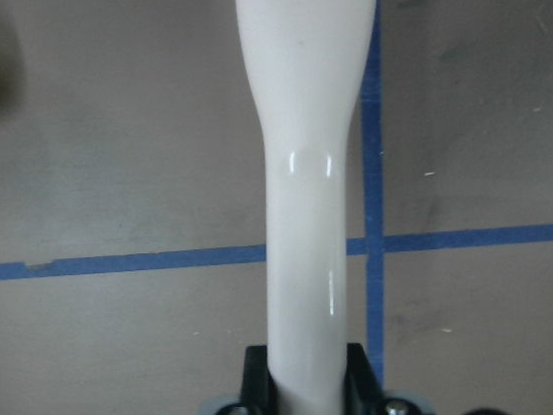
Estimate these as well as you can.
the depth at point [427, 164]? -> 23.2 centimetres.
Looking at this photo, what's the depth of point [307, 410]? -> 13.7 centimetres.
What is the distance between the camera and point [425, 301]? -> 25.7 centimetres.
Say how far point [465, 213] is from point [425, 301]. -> 5.4 centimetres.
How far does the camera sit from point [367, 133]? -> 22.6 centimetres.
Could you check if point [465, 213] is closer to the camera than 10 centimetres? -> No.
